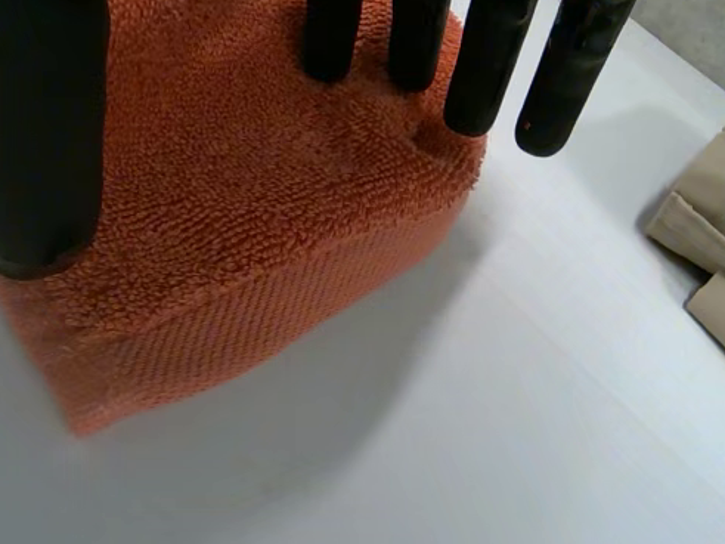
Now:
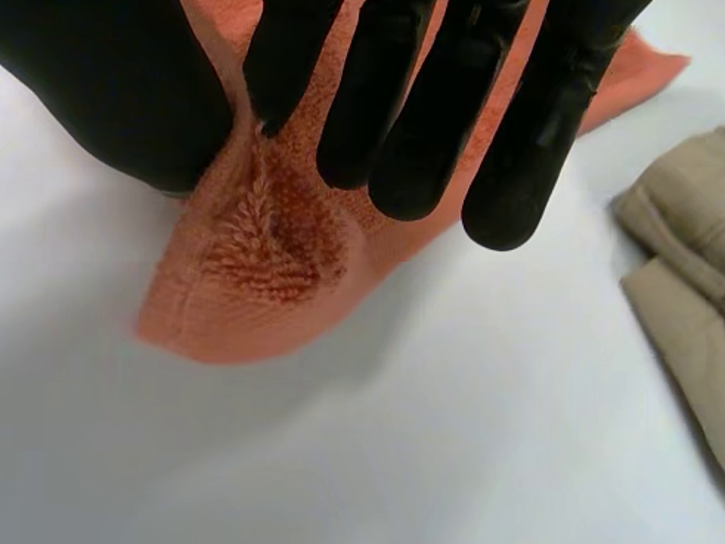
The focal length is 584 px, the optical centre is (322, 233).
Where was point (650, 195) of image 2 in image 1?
[692, 204]
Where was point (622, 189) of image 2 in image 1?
[645, 208]
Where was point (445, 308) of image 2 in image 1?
[537, 373]
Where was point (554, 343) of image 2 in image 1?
[659, 393]
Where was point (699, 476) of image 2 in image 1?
out of view
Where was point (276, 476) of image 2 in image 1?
out of view
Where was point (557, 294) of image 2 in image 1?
[636, 333]
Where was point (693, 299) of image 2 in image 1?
out of view
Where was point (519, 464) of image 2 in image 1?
out of view
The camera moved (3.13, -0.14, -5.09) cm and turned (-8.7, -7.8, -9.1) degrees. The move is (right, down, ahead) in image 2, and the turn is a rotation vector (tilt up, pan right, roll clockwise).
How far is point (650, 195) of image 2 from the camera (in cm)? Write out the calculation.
Match in image 1: (692, 204)
Lens distortion: small
Without the rotation = (692, 204) rotated by (8.7, 7.8, 9.1) degrees = (828, 180)
Disparity in x = 828 - 650 = 178 px
Pixels from centre = 828 - 322 = 506 px
Depth = (focal length * move right - pixels from centre * move ahead) / disparity = (584 * 3.13 - 506 * (-5.09)) / 178 = (1827.92 - (-2575.54)) / 178 = 4403.46 / 178 = 24.7 cm
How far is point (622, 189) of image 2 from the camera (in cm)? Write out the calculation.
Match in image 1: (645, 208)
Lens distortion: small
Without the rotation = (645, 208) rotated by (8.7, 7.8, 9.1) degrees = (770, 176)
Disparity in x = 770 - 622 = 148 px
Pixels from centre = 770 - 322 = 448 px
Depth = (focal length * move right - pixels from centre * move ahead) / disparity = (584 * 3.13 - 448 * (-5.09)) / 148 = (1827.92 - (-2280.32)) / 148 = 4108.24 / 148 = 27.8 cm
